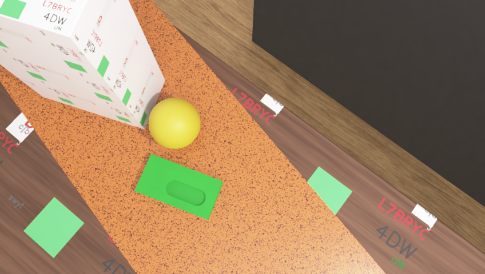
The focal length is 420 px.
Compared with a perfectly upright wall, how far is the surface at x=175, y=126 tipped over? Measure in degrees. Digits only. 65
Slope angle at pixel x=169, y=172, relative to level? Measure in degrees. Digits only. 0
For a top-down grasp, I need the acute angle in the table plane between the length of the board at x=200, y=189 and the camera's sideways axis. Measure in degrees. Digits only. 21
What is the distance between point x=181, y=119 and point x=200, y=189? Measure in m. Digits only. 0.083
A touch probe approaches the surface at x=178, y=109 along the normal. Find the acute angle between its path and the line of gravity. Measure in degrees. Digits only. 23
